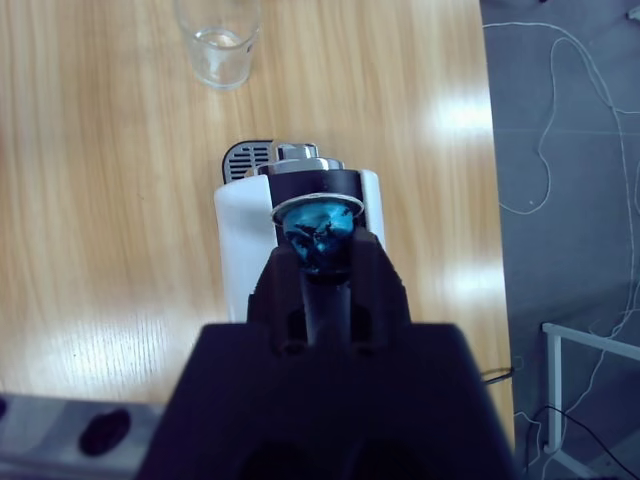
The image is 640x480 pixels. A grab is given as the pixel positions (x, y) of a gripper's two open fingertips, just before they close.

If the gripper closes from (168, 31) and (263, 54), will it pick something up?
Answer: Yes

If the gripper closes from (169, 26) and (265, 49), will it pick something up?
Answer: Yes

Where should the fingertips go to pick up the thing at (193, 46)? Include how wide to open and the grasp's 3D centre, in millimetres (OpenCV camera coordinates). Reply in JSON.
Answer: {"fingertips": [[171, 36], [259, 63]], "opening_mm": 82, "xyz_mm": [-108, -197, 285]}

